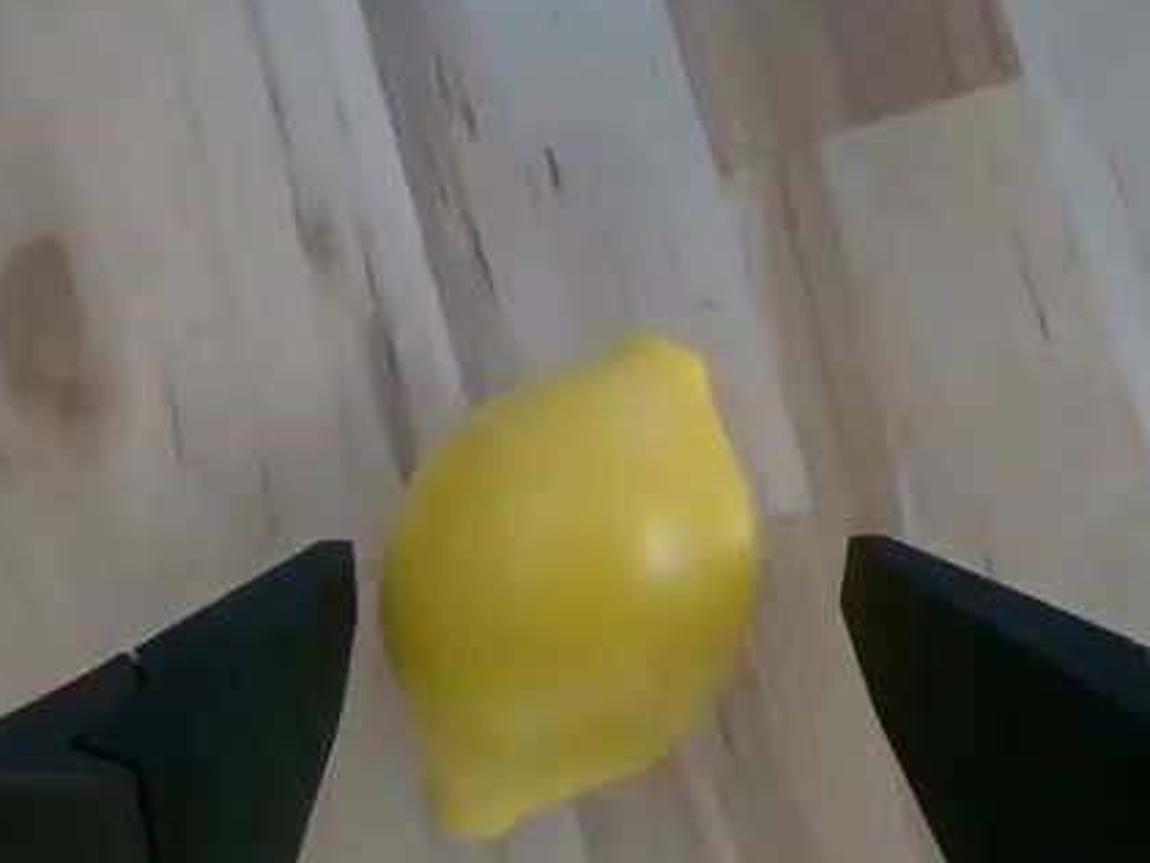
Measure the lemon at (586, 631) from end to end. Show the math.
Physical size: about 4.7 cm
Edge pixels: (485, 403), (646, 766)
Size in the image = sqrt((646 - 485)^2 + (766 - 403)^2) = 397 px
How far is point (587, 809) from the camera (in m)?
0.127
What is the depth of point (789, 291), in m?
0.126
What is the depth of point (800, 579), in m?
0.123
